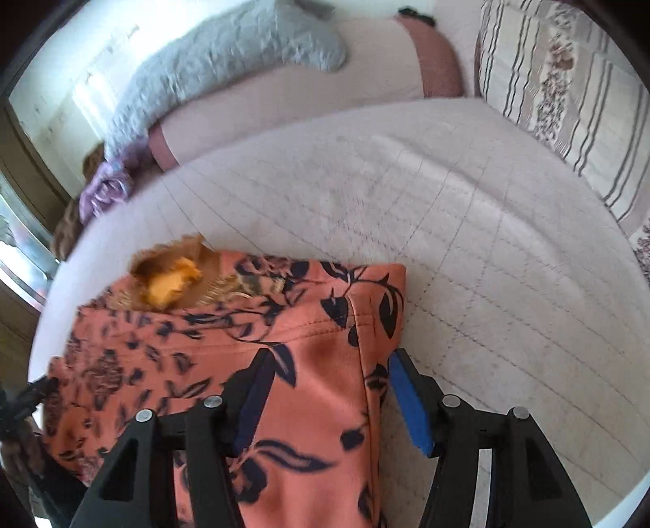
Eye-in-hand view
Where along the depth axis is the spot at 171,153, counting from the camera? 47.5 centimetres
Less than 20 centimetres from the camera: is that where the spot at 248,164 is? no
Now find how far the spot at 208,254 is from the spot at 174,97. 42.0 centimetres
